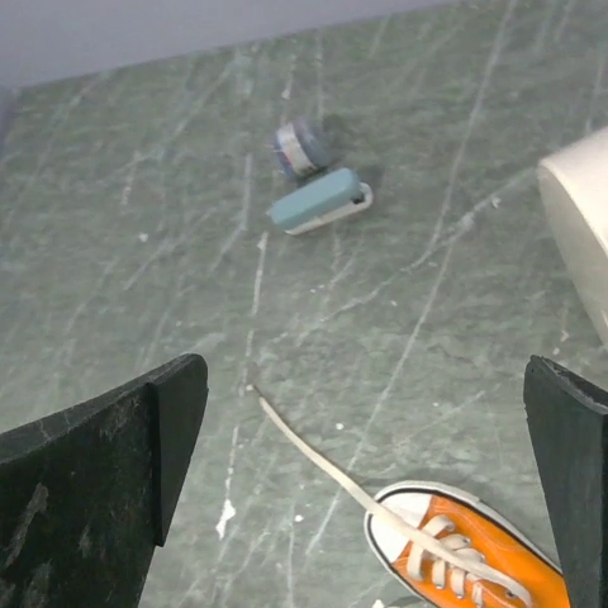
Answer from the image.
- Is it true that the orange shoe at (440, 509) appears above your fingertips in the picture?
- No.
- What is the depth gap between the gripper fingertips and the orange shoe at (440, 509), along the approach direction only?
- About 77 millimeters.
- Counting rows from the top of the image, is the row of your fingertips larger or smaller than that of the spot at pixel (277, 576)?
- Smaller.
